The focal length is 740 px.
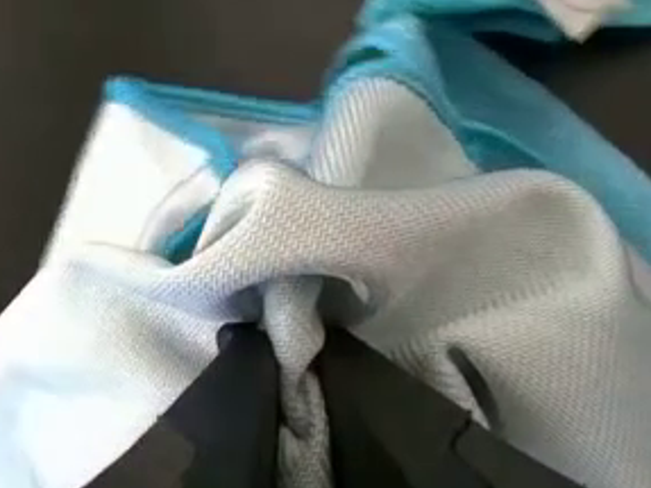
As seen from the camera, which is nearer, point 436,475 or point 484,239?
point 436,475

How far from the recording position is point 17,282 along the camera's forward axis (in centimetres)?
22.7

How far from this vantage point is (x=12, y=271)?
0.745 ft

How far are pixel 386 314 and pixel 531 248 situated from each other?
2.6 cm

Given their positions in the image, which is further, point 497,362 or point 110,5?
point 110,5

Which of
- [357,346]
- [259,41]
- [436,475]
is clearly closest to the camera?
[436,475]

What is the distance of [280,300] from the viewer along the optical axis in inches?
3.86

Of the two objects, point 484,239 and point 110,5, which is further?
point 110,5

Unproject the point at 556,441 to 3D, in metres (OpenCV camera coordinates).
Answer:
(0.032, 0.028, 0.110)

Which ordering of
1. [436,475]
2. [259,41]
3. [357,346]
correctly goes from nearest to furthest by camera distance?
[436,475] → [357,346] → [259,41]

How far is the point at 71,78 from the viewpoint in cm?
22.3

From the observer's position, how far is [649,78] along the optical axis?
0.210 m

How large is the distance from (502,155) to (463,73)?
0.024m

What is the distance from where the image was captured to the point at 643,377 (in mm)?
117

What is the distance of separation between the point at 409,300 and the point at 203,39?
140mm

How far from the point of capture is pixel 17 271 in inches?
8.94

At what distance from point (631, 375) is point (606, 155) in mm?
98

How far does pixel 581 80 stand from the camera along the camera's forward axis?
211mm

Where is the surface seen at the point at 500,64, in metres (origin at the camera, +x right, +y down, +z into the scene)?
(0.045, -0.047, 0.200)

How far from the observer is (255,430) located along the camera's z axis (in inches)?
2.83

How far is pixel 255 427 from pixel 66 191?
0.173 metres

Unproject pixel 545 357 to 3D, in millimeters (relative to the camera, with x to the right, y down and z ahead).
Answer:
(31, 16, 110)

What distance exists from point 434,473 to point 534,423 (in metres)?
0.049
